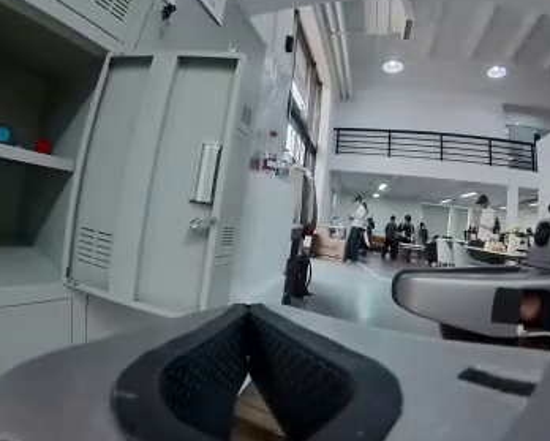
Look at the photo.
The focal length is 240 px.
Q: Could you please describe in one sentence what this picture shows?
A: A wide-angle view from a gripper with dark textured fingers shows a grey metal cabinet on the left and a large, bright indoor space with several people, tables and a railed upper level in the background.
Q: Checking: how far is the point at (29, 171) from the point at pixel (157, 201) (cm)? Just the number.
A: 48.7
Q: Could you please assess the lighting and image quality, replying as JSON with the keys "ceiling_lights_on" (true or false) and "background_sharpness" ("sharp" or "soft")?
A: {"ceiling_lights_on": true, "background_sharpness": "soft"}
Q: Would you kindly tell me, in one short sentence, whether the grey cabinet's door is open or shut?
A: The cabinet's door is open.
